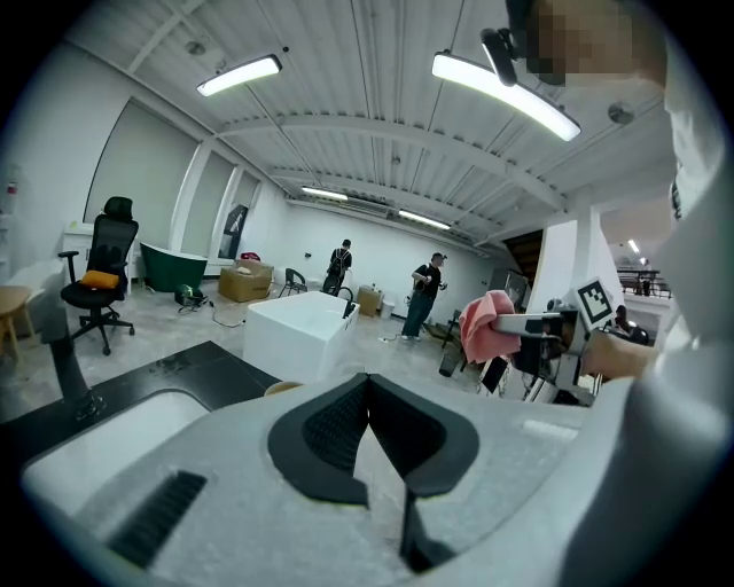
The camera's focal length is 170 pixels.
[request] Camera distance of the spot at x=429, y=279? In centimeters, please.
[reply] 329
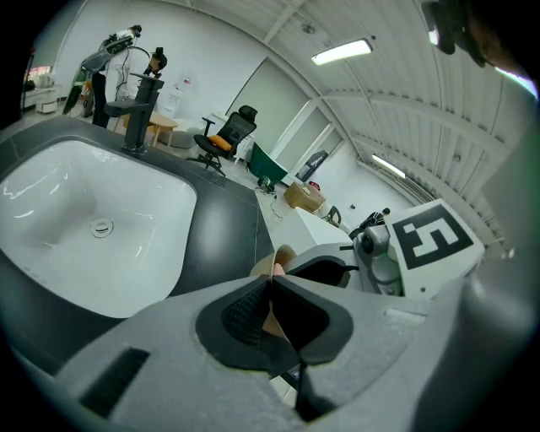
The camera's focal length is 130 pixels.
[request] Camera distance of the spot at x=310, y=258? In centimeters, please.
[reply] 14
